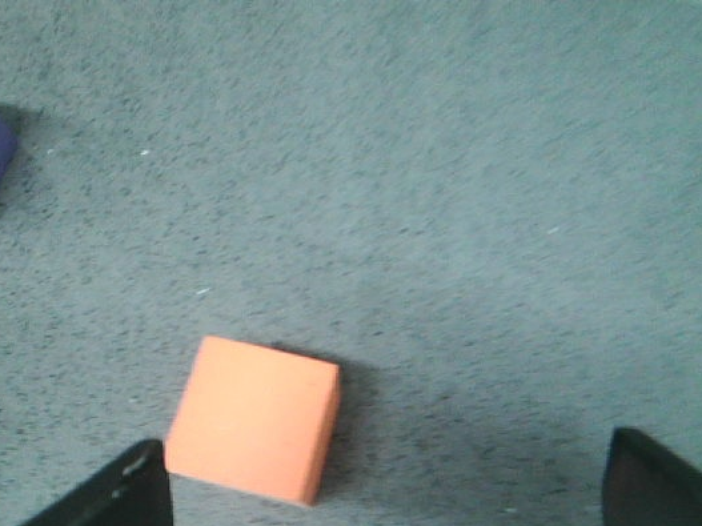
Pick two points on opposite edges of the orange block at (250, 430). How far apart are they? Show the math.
Real size ≈ 6.1 cm
Opposite edges: (236, 489), (271, 348)
Size in the image = √((271 - 236)² + (489 - 348)²) = 145 px
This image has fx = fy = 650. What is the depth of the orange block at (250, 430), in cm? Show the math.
Depth = focal length · real size / size in the image = 650 · 6.1 / 145 = 27.3 cm
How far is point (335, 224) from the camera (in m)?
0.379
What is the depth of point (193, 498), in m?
0.324
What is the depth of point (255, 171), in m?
0.387
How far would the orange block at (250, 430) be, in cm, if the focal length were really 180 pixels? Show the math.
Depth = focal length · real size / size in the image = 180 · 6.1 / 145 = 7.6 cm
